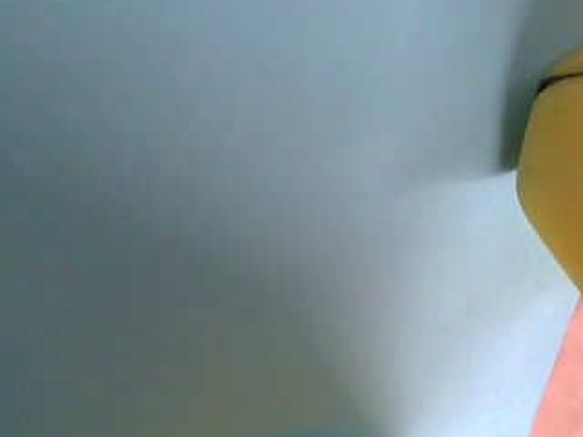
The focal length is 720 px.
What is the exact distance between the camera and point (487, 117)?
7.7 cm

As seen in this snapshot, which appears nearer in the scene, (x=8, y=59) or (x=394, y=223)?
(x=8, y=59)

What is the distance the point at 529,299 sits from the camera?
0.315 ft

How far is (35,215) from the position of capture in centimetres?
5.2

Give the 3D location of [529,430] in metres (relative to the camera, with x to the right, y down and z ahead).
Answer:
(0.039, 0.035, 0.111)

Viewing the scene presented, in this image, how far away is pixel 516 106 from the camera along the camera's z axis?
0.079 m

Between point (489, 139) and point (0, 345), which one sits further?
point (489, 139)

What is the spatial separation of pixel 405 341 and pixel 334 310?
14 mm

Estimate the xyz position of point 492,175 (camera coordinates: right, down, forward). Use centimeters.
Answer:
(2.3, -0.5, 8.1)

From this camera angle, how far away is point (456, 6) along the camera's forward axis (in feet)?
0.223

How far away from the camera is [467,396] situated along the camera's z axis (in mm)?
95

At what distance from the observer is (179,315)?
0.062 meters

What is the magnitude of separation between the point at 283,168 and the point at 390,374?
33 mm

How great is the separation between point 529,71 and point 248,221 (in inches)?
1.46

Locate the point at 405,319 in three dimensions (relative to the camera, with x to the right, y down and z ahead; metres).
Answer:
(0.013, 0.012, 0.081)

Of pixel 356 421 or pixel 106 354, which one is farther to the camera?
pixel 356 421

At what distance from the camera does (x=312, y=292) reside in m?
0.071

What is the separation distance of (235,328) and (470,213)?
31 millimetres

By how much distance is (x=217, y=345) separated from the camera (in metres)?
0.066

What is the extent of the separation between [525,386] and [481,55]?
2.21 inches

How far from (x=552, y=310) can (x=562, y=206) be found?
0.110 ft
